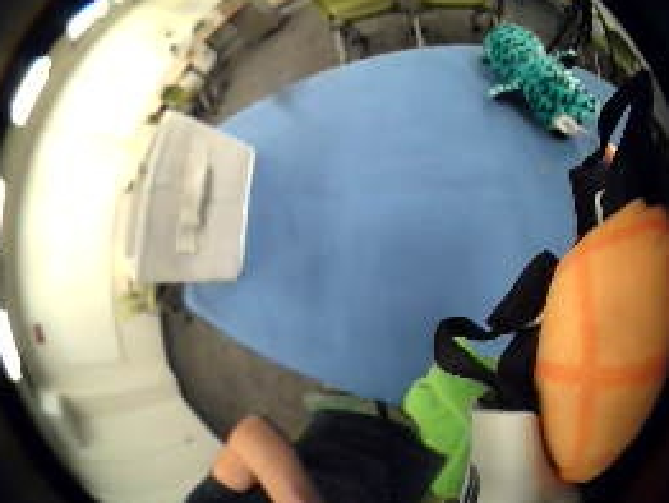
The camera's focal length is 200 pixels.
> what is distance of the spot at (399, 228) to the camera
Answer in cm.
about 19.0 centimeters
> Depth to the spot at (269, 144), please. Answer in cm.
about 28.4 centimeters
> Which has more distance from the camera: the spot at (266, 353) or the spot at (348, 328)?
the spot at (266, 353)
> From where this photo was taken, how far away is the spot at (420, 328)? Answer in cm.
about 18.0 centimeters
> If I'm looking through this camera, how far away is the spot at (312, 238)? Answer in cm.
about 23.7 centimeters
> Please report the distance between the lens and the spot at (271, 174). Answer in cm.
about 27.5 centimeters
